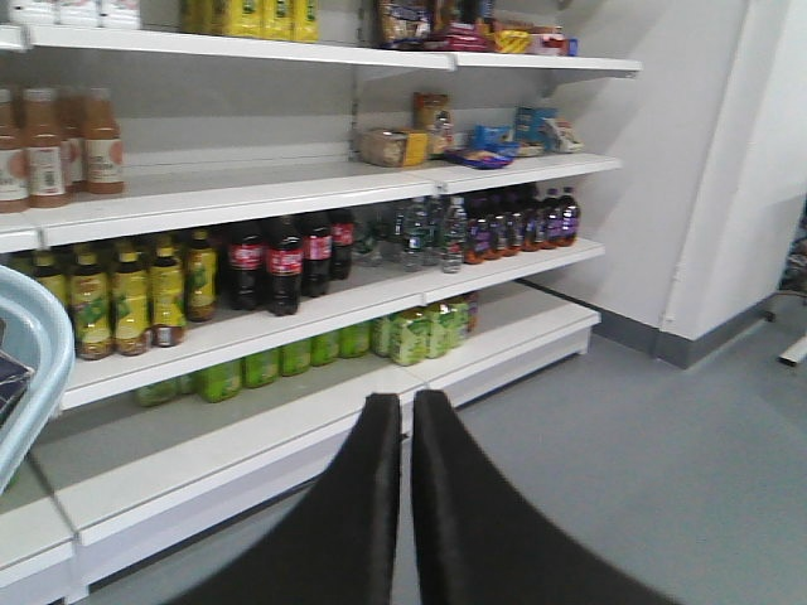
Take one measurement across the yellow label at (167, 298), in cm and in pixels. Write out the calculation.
Actual size ~ 11.9 cm
Endpoints: (166, 267), (168, 325)
Size in pixels = sqrt((168 - 166)**2 + (325 - 267)**2) = 58 px
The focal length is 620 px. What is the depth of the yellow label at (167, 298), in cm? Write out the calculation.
Depth = focal length * actual size / size in pixels = 620 * 11.9 / 58 = 127.2 cm
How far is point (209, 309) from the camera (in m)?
1.41
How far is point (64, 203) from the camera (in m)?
1.14
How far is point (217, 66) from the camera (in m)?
1.39
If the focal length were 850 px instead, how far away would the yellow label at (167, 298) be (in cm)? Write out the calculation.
Depth = focal length * actual size / size in pixels = 850 * 11.9 / 58 = 174.4 cm
